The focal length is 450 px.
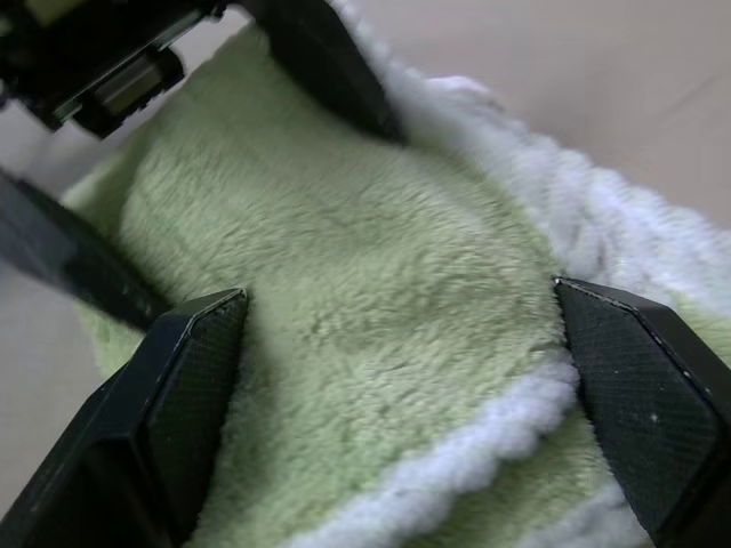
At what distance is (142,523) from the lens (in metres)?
0.060

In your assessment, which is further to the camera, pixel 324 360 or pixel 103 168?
pixel 103 168

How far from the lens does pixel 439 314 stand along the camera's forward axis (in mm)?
83

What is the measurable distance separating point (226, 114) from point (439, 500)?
103 millimetres

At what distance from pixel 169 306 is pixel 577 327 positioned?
0.285ft

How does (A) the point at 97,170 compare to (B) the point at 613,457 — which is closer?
(B) the point at 613,457

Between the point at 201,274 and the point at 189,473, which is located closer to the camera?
the point at 189,473

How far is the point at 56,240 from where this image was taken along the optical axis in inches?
3.63

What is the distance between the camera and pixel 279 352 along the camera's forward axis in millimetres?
86

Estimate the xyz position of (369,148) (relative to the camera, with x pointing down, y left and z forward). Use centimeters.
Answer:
(-3.3, -0.2, 11.8)

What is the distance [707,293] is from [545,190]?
0.040 meters

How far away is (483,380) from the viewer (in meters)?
0.076

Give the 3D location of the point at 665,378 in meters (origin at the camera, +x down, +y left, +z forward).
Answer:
(0.015, -0.043, 0.063)

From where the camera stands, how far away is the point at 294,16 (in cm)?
11.1

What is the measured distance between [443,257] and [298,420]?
0.041 m

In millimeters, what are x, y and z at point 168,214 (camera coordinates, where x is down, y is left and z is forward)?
(-15, 47, 109)

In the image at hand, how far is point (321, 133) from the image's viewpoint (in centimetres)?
12.1

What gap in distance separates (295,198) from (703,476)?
9.1 centimetres

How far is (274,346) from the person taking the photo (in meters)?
0.087

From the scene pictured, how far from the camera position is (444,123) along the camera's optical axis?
0.118 meters

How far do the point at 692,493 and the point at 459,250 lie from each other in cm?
5.2
